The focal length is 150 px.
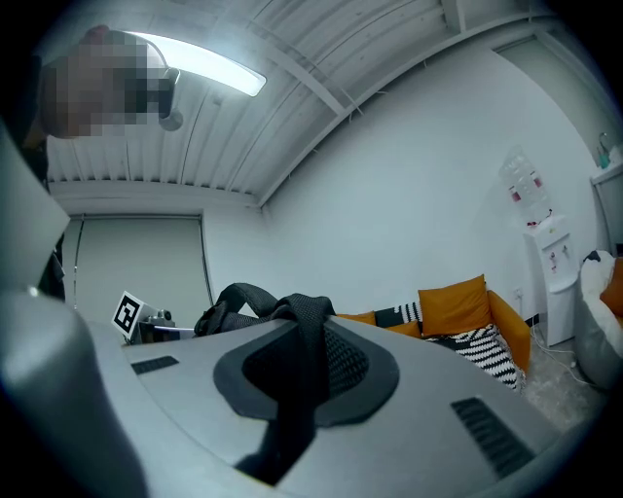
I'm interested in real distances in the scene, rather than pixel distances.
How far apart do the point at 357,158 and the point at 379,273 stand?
1.238 meters

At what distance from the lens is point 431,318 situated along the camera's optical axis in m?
0.888

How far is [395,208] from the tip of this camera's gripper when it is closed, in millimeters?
1417

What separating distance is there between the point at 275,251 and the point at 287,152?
151.0cm

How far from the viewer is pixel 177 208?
5.038 feet

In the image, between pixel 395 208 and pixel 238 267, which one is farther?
pixel 238 267

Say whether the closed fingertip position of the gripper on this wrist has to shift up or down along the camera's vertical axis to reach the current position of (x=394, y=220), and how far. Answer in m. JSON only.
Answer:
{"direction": "up", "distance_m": 0.284}

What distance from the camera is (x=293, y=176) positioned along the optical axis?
207.4cm

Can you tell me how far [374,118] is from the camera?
4.094 feet

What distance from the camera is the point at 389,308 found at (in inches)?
49.38

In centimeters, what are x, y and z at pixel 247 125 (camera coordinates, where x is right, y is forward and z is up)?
(-70.5, 128.3, 131.4)

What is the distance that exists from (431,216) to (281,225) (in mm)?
1925

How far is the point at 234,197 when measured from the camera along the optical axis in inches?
84.36

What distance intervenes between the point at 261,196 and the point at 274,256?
101.6 centimetres

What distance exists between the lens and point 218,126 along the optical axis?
3.760ft

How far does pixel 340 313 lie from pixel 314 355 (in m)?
1.748

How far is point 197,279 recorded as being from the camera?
1.616 meters

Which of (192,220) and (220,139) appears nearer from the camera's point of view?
(220,139)

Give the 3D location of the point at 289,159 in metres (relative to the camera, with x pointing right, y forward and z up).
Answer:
(-0.304, 1.827, 1.174)

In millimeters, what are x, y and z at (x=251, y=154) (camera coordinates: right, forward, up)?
(-782, 1659, 1185)

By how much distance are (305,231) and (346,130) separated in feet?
4.479

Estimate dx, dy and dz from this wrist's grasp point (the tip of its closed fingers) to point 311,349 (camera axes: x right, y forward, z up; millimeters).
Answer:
(7, -17, -19)

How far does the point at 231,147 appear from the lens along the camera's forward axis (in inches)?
57.19

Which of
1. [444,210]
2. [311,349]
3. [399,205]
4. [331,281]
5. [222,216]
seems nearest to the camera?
[311,349]

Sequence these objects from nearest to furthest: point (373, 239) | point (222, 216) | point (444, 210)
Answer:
point (444, 210) < point (373, 239) < point (222, 216)

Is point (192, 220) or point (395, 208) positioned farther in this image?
point (192, 220)

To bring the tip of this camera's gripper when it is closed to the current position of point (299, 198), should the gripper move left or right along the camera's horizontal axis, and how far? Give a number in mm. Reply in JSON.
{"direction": "left", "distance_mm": 171}
